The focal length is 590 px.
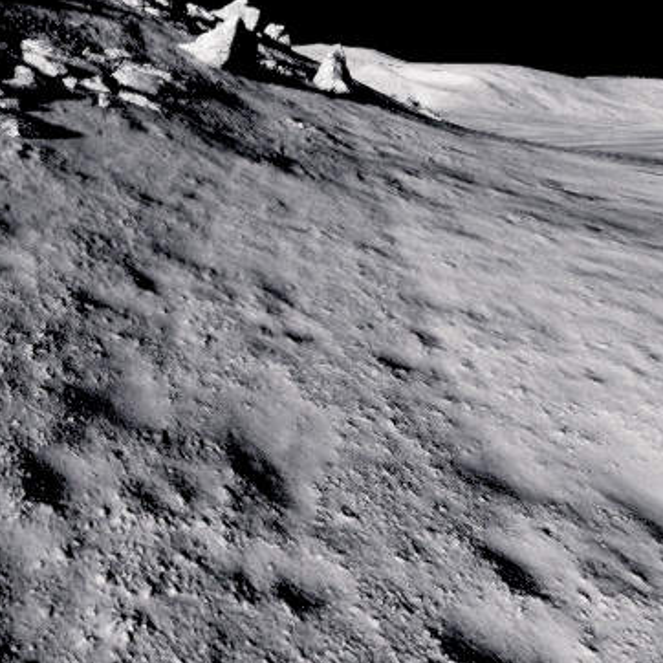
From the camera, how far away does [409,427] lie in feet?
22.4

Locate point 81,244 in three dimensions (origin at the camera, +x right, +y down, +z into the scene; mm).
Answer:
(-3816, -1311, 8571)

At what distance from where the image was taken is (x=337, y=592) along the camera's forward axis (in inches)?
178

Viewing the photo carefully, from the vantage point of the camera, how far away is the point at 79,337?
6588 millimetres

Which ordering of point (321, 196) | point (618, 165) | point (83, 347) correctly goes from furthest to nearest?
1. point (618, 165)
2. point (321, 196)
3. point (83, 347)

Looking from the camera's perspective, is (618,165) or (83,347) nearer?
(83,347)

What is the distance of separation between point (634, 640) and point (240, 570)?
10.5 feet

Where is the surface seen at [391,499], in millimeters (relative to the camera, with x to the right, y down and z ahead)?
(542, 1631, 5670)

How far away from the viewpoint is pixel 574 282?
1167 centimetres

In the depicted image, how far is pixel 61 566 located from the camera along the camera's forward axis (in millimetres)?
3985

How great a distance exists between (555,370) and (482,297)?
2.21m

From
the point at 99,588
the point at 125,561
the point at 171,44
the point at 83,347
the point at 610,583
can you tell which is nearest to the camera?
the point at 99,588

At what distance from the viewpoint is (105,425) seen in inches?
215

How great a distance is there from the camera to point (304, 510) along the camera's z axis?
206 inches

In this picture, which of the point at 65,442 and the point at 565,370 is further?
the point at 565,370

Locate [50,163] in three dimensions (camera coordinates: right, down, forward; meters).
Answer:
(-5.43, -3.20, 10.89)

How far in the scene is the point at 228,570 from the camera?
441 cm

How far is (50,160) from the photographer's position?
1105cm

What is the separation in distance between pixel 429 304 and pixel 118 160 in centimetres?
725

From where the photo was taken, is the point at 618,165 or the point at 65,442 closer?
the point at 65,442

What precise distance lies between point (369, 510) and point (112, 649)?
2631mm

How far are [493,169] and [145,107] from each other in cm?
1157

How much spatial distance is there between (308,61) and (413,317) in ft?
142
